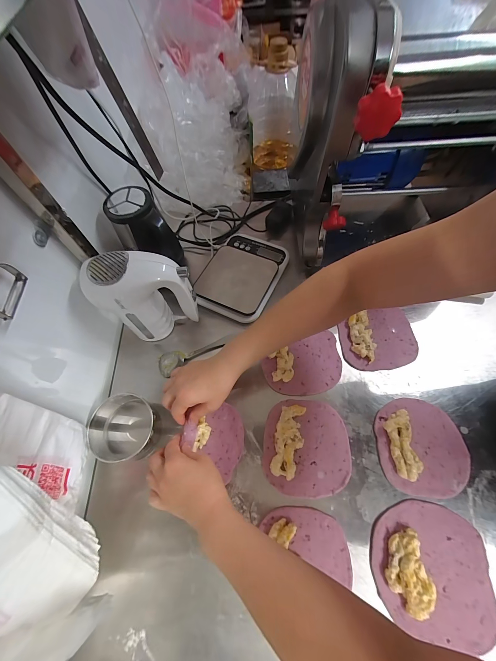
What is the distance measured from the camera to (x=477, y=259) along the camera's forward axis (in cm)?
21.8

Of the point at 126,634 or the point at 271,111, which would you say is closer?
the point at 126,634

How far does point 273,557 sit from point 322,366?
286 millimetres

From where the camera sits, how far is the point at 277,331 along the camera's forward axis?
34.1 centimetres

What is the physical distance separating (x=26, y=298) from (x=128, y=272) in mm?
215

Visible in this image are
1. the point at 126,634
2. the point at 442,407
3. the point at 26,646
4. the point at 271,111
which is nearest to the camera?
the point at 26,646

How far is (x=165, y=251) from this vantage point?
492 mm

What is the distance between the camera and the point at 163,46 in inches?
29.35

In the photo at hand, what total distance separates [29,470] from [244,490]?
273 mm

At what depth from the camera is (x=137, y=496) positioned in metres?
0.480

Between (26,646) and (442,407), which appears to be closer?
(26,646)

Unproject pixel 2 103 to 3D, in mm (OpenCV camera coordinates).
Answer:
(-272, -252, 283)

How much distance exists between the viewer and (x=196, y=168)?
59.9 centimetres

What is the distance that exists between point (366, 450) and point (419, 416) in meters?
0.106

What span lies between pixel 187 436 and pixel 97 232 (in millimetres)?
379

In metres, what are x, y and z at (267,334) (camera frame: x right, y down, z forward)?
(0.026, 0.006, 0.344)

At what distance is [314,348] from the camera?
472 mm

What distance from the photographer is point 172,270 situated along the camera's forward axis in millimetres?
373

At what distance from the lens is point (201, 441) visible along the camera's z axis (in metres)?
0.405

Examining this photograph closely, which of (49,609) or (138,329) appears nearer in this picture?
(49,609)

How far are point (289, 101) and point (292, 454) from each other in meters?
0.923

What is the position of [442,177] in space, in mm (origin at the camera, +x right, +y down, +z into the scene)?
(416, -328, 546)

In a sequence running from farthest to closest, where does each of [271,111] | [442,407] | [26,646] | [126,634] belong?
[271,111], [442,407], [126,634], [26,646]
